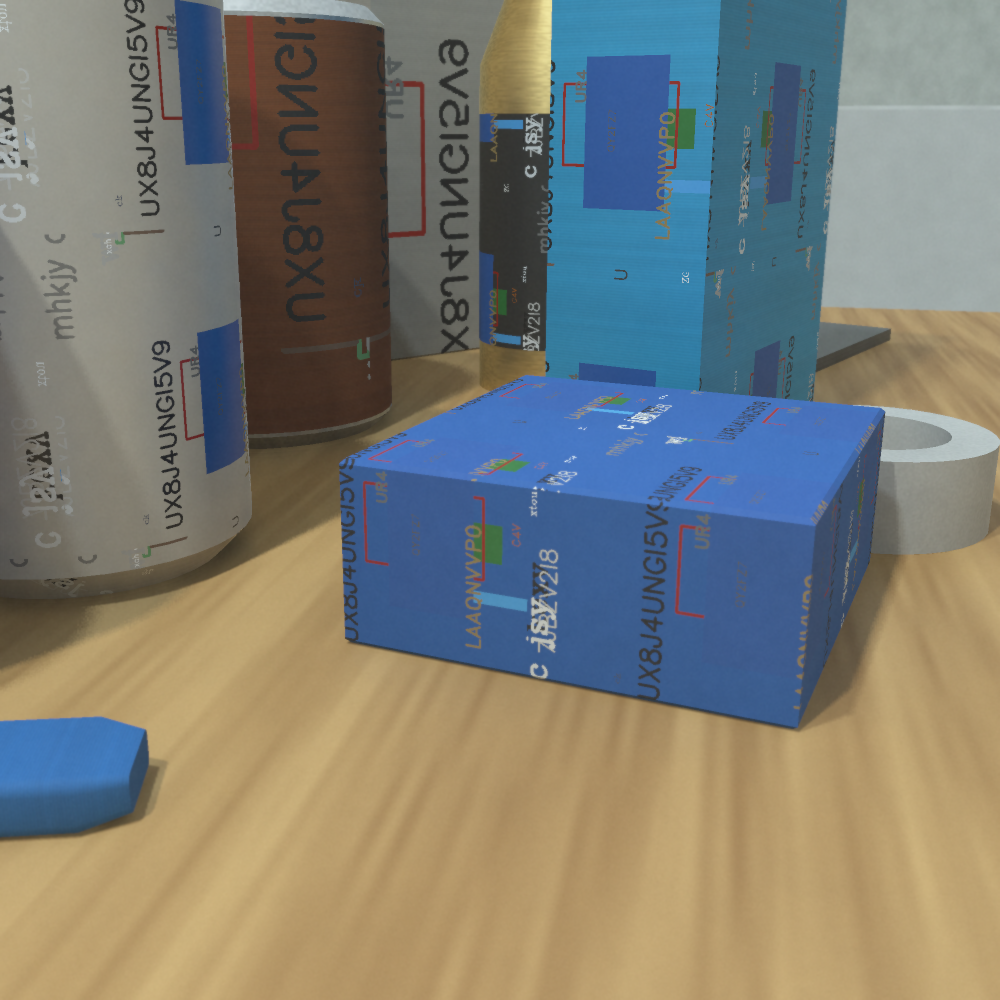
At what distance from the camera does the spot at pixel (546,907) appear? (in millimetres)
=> 130 millimeters
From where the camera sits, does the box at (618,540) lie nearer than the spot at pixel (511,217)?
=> yep
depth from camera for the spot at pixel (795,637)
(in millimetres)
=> 165 millimeters
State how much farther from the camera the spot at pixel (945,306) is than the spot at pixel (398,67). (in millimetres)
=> 1223 millimeters
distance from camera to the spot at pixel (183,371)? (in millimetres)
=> 210 millimeters
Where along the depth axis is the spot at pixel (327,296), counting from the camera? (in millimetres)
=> 306 millimeters
